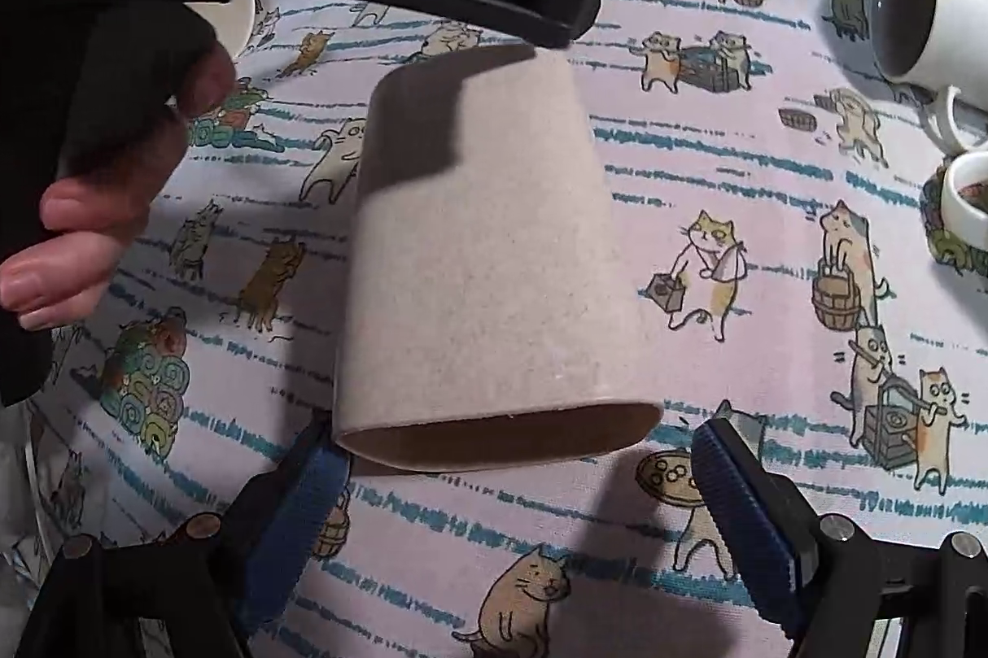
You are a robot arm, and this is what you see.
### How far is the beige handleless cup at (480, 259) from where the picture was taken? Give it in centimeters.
About 9.9 cm.

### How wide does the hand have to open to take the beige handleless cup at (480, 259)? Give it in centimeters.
About 6.0 cm.

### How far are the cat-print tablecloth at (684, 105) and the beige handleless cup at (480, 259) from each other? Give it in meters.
About 0.136 m.

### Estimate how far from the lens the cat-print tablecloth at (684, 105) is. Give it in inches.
About 7.4 in.

